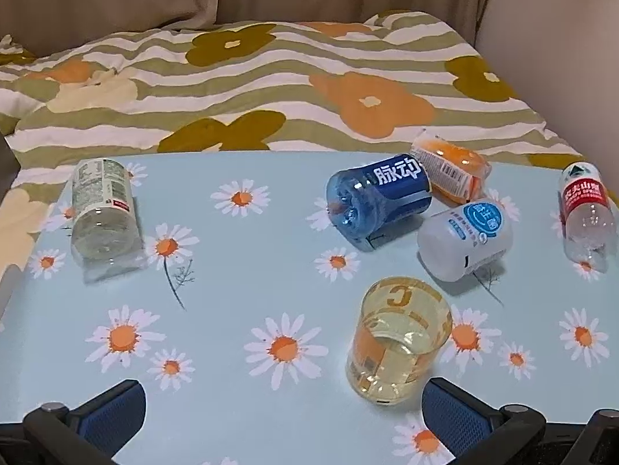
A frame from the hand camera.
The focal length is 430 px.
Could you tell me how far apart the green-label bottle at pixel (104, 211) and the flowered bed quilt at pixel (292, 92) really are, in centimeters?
64.0 cm

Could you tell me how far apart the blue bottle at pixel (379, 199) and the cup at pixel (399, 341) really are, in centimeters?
15.6 cm

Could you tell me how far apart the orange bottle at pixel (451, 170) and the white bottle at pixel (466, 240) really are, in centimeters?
11.4 cm

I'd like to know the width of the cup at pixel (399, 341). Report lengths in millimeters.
55 mm

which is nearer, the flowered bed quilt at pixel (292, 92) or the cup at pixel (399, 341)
the cup

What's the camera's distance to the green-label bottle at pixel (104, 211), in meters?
0.350 m

